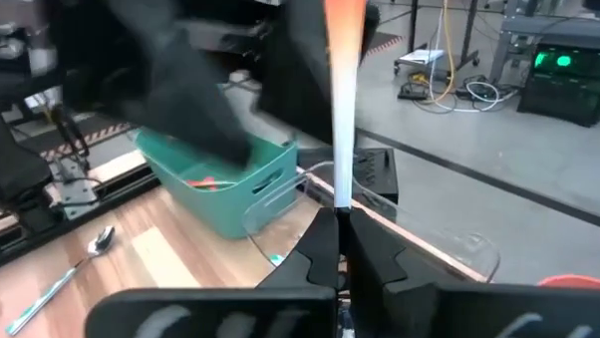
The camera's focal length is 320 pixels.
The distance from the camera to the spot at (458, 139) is 82.1 in.
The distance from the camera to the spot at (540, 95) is 84.3 in.
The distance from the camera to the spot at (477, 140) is 80.7 in.
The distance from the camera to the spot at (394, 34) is 153.5 in.
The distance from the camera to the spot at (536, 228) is 56.6 in.
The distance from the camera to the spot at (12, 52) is 4.6 in.
